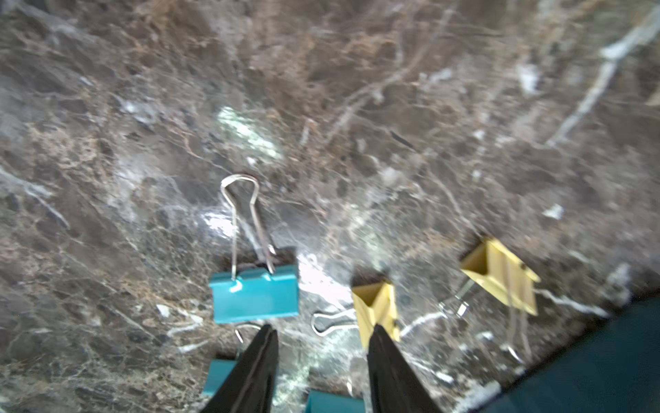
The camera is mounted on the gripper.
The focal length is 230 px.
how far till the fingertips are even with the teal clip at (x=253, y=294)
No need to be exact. Something like 38 millimetres.
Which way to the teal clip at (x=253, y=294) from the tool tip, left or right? My answer: left.
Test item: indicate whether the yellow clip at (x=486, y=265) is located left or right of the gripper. Right, no doubt.
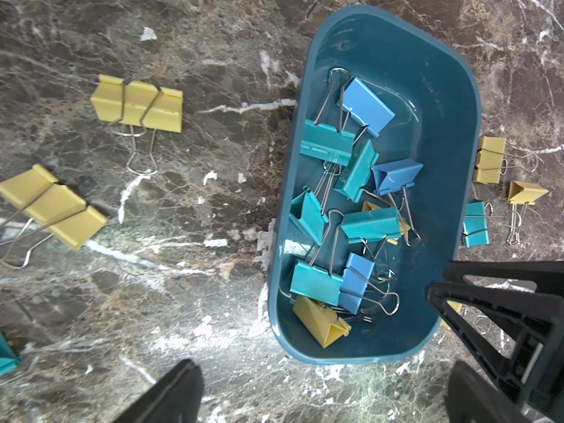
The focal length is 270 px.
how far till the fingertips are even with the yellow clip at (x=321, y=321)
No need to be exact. Something like 100 millimetres.
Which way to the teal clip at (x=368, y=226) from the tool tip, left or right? My answer: right.
